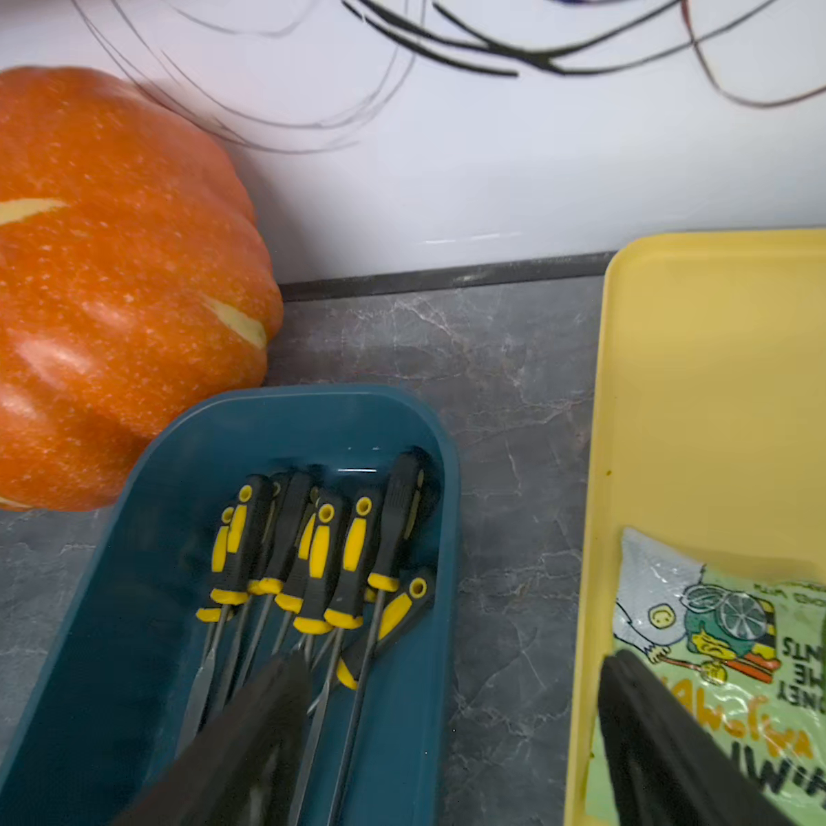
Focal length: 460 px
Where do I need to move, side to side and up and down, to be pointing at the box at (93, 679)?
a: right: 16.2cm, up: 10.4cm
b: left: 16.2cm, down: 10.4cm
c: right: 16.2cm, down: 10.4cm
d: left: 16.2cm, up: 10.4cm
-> b: left: 16.2cm, down: 10.4cm
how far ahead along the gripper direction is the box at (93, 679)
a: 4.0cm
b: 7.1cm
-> b: 7.1cm
